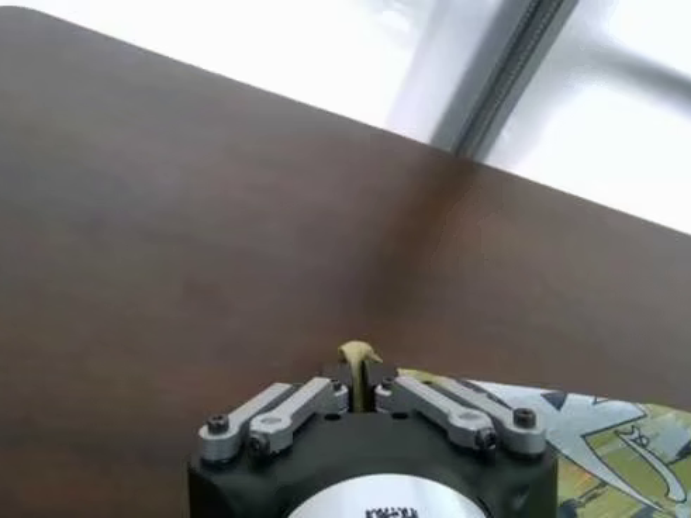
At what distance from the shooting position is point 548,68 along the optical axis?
64.8 cm

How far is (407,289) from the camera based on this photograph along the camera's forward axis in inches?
12.81

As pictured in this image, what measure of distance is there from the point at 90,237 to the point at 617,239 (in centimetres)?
50.4

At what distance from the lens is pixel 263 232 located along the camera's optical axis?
318 millimetres

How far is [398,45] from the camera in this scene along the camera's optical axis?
2.010 feet

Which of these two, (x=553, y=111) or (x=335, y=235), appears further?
(x=553, y=111)

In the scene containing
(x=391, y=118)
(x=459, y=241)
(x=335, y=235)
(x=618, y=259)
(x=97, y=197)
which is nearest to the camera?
(x=97, y=197)

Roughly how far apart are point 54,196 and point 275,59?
1.363 feet

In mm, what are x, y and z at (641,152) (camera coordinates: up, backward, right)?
(166, -723, 461)

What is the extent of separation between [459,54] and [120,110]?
45.0 centimetres

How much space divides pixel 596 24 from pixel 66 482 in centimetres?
73.3

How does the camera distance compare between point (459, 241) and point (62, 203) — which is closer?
point (62, 203)

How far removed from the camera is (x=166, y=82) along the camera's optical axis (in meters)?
0.42

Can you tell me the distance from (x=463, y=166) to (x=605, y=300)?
198 mm

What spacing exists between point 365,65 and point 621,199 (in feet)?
1.59

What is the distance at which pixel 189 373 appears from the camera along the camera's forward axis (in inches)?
8.80

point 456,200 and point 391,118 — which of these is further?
point 391,118

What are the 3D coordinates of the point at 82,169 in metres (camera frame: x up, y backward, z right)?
(0.059, -0.302, -0.174)

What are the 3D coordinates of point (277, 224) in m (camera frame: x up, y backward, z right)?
(0.024, -0.330, -0.048)

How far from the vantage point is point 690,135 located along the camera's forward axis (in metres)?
0.71

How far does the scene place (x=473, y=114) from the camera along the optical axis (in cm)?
67.5

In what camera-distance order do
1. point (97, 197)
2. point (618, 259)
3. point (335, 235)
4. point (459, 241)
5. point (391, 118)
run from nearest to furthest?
1. point (97, 197)
2. point (335, 235)
3. point (459, 241)
4. point (618, 259)
5. point (391, 118)

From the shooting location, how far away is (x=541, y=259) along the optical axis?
41.9 cm
